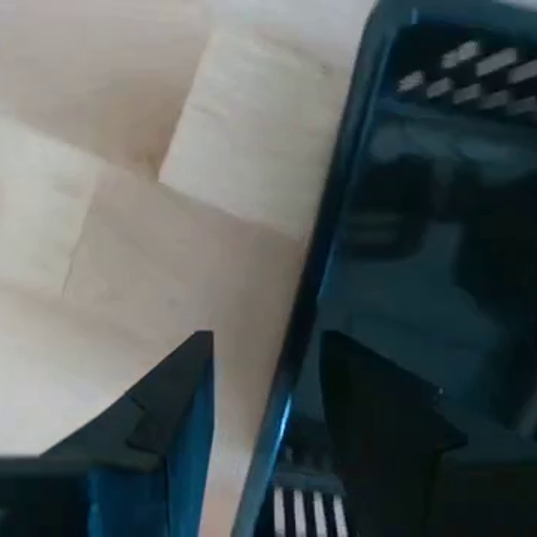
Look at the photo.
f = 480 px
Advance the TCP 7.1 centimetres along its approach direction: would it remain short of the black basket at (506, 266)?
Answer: No.
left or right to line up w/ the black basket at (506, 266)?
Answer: right
